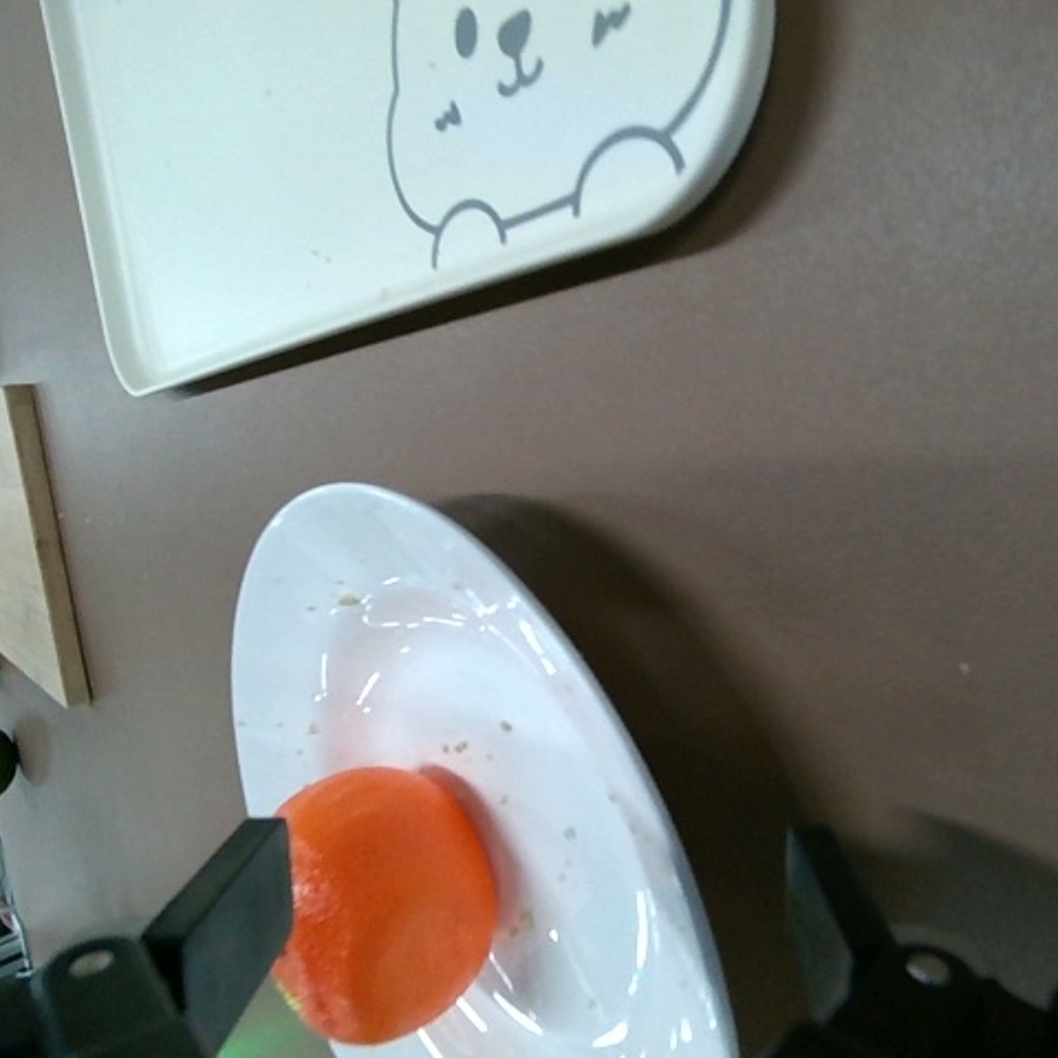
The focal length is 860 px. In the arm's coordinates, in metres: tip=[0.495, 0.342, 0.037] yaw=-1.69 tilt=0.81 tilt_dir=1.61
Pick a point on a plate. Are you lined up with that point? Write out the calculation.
Plate: at (393, 649)
Spot straight below the gripper: (692, 763)
Offset right in the image ≈ -0.117 m
Offset up in the image ≈ -0.001 m
Image right, in the arm's axes = (cos(yaw), sin(yaw)) = (cos(-1.69), sin(-1.69)) = (-0.119, -0.993)
Image up, in the arm's axes = (-sin(yaw), cos(yaw)) = (0.993, -0.119)
Move = offset right * image right + offset up * image up = -0.117 * (-0.119, -0.993) + (-0.001) * (0.993, -0.119) = (0.013, 0.116) m
Goal = tip + move = (0.495, 0.342) + (0.013, 0.116) = (0.508, 0.458) m
Distance to move = sqrt(0.013^2 + 0.116^2) = 0.117 m
Lined up (within 0.02 m)? 0.117 >= 0.02, so no
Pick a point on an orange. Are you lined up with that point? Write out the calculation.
Orange: at (393, 876)
Spot straight below the gripper: (692, 763)
Offset right in the image ≈ -0.075 m
Offset up in the image ≈ -0.048 m
Image right, in the arm's axes = (cos(yaw), sin(yaw)) = (cos(-1.69), sin(-1.69)) = (-0.119, -0.993)
Image up, in the arm's axes = (-sin(yaw), cos(yaw)) = (0.993, -0.119)
Move = offset right * image right + offset up * image up = -0.075 * (-0.119, -0.993) + (-0.048) * (0.993, -0.119) = (-0.039, 0.080) m
Goal = tip + move = (0.495, 0.342) + (-0.039, 0.080) = (0.456, 0.422) m
Distance to move = sqrt((-0.039)^2 + 0.080^2) = 0.089 m
Lined up (within 0.02 m)? 0.089 >= 0.02, so no
